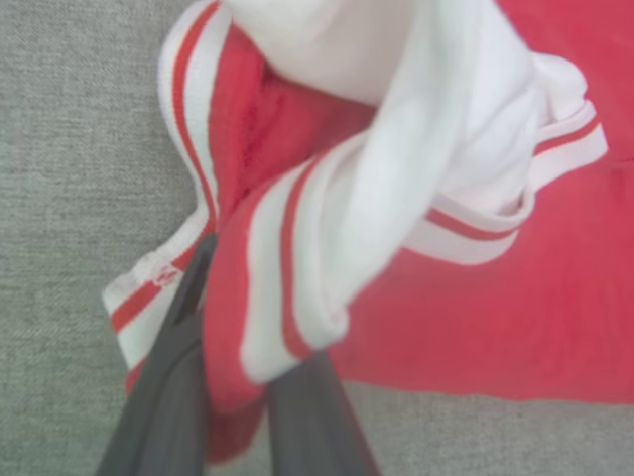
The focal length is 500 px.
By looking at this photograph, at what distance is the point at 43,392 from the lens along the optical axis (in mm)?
116

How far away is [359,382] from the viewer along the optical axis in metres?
0.145

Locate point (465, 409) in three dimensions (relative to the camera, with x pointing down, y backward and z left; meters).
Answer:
(0.051, -0.156, -0.044)

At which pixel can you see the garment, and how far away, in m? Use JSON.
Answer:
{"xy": [528, 285], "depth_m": 0.162}

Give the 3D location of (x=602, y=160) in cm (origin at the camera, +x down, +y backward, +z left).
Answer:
(-2.7, -17.9, -9.8)

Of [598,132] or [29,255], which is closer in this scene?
[29,255]

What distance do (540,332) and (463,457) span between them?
0.045 metres

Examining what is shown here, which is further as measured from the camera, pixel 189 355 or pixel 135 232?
pixel 135 232

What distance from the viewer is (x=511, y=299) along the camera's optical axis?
0.159 meters

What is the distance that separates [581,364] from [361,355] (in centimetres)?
7.6

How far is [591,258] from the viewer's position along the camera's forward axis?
0.563ft

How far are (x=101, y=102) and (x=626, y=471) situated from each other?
0.669ft

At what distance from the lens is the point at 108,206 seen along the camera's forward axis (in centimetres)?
12.7

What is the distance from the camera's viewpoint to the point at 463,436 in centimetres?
15.5

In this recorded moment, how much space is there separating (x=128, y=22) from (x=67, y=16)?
0.68 inches

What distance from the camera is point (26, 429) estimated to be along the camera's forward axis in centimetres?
11.4

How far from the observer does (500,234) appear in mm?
123

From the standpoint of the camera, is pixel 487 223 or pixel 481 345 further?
pixel 481 345
